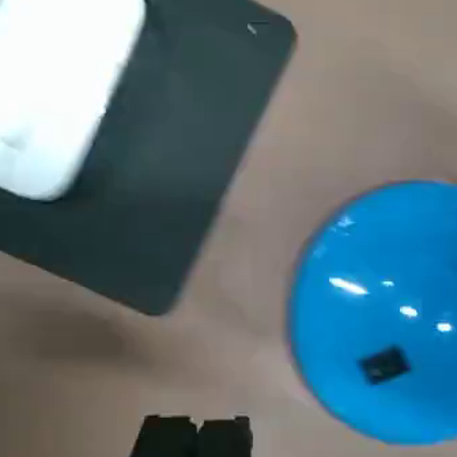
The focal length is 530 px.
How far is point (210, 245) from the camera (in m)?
0.264
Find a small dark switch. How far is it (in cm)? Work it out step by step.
Pixel: (380, 365)
Edges: (365, 374), (405, 356)
Size in pixels = sqrt((405 - 365)^2 + (374 - 356)^2) = 44 px
Physical size ≈ 2.0 cm
Distance from the camera = focal length * physical size / size in pixels = 530 * 2.0 / 44 = 24.1 cm
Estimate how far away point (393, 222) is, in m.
0.265
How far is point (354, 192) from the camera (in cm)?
27.1
